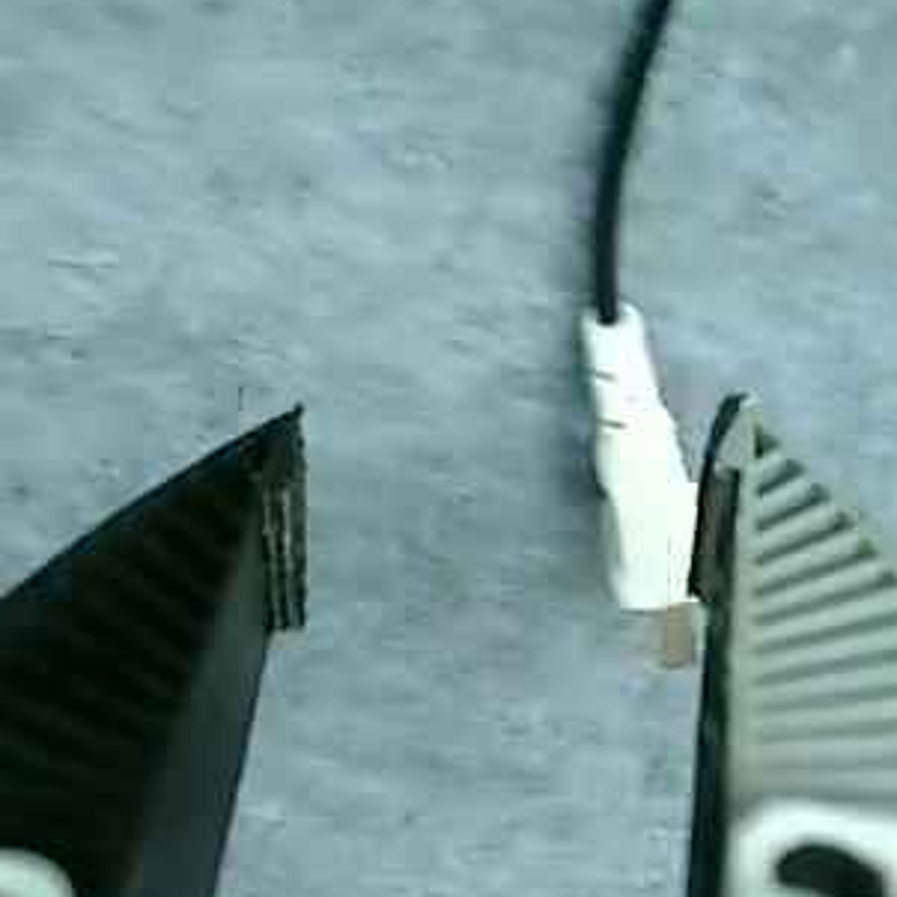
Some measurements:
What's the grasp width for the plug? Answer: around 1.1 centimeters
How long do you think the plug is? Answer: around 4.2 centimeters
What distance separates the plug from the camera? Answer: around 17.9 centimeters
